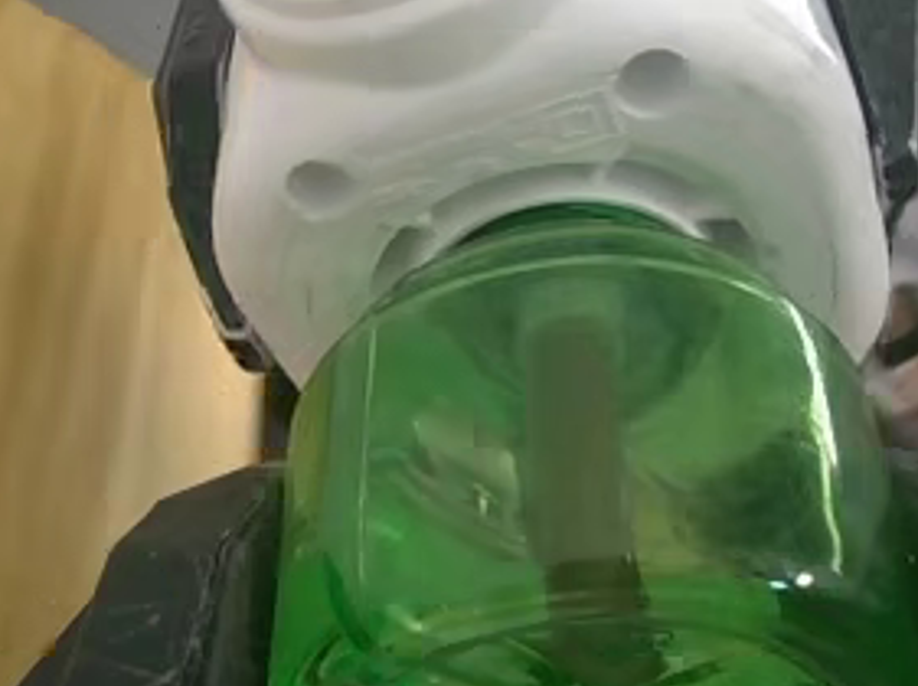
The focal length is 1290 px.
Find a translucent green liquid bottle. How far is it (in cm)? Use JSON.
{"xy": [592, 599], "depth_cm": 7.4}
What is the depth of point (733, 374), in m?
0.084
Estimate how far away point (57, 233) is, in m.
0.495
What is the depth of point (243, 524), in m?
0.083
